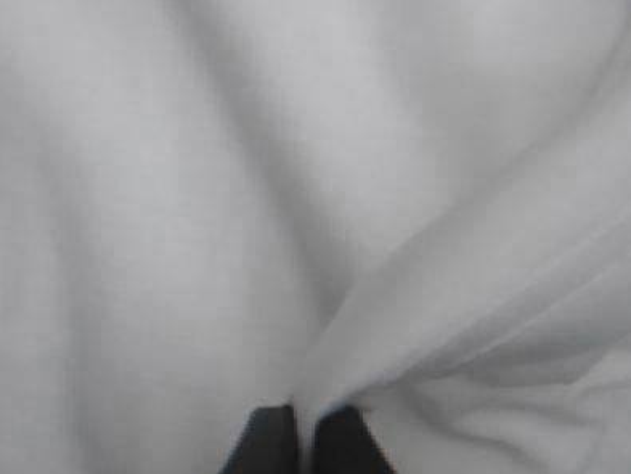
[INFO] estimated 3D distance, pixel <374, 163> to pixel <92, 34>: 8 centimeters.
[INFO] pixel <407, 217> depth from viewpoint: 16 centimeters.
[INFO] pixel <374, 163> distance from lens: 17 centimeters.
